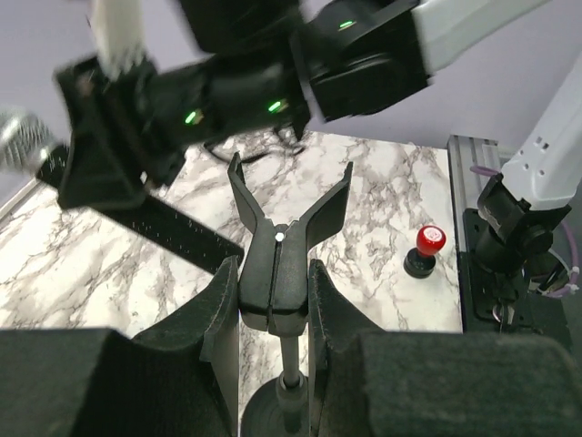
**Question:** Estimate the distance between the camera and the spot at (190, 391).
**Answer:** It's roughly 6.1 cm from the lens.

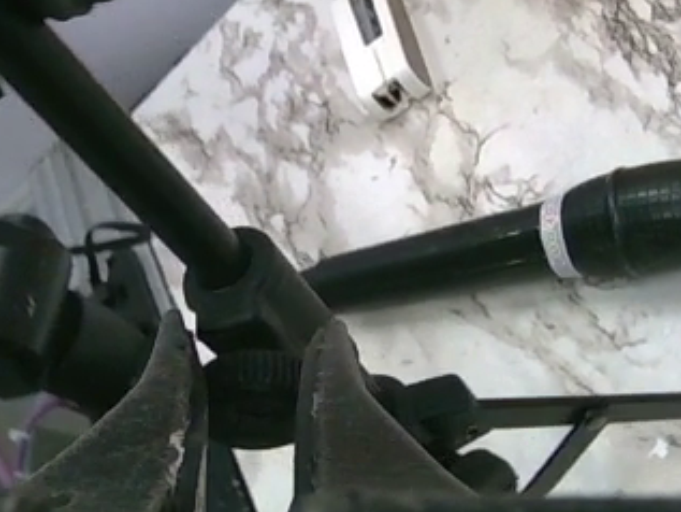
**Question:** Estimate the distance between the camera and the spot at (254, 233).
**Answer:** It's roughly 15.2 cm from the lens.

